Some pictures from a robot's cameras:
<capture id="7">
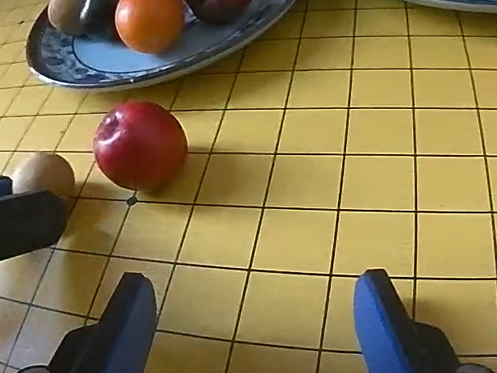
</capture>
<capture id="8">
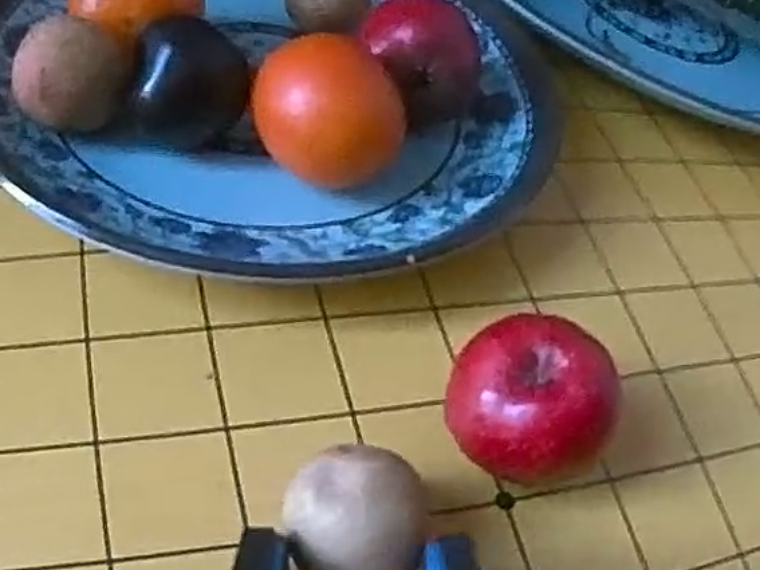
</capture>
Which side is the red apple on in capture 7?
left
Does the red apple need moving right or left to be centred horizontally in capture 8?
left
